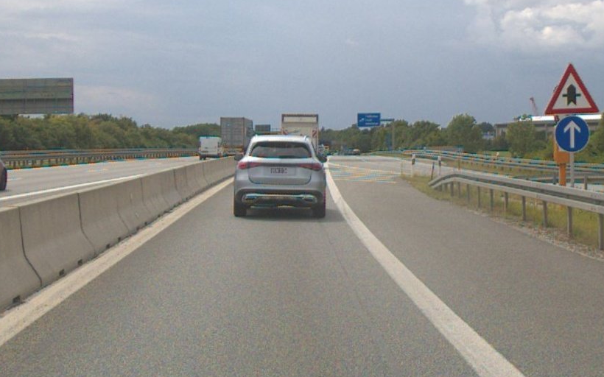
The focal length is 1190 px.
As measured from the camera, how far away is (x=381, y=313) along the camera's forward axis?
35.0 ft

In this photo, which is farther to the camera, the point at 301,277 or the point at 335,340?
the point at 301,277

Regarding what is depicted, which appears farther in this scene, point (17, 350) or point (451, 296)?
point (451, 296)

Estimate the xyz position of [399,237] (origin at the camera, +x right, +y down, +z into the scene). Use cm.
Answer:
(157, 75, 1917)

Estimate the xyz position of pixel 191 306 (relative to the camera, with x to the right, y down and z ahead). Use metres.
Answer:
(-1.03, 1.04, 11.08)

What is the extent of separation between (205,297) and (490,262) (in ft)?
16.1

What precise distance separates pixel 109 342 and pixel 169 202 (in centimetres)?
1743

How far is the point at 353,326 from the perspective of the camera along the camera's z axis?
32.8 ft

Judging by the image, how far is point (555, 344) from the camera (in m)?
9.15

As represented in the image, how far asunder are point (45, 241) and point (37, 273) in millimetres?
1141

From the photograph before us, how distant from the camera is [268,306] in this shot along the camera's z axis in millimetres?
11025

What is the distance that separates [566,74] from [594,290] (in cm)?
1314

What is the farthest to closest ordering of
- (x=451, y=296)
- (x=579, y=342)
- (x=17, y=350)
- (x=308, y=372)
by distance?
1. (x=451, y=296)
2. (x=579, y=342)
3. (x=17, y=350)
4. (x=308, y=372)

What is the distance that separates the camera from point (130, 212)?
66.5 feet

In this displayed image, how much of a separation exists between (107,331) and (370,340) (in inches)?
82.9

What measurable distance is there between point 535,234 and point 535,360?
1174 cm

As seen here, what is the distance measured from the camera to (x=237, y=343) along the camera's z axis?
29.5 feet

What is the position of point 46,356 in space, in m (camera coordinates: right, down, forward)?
(-1.83, 1.14, 8.55)

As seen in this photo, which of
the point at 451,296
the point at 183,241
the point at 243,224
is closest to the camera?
the point at 451,296

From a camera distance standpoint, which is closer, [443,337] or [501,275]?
[443,337]

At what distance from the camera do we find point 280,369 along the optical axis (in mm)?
8094

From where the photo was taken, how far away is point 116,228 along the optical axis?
1801 centimetres

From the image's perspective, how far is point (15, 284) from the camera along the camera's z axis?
11.2 m
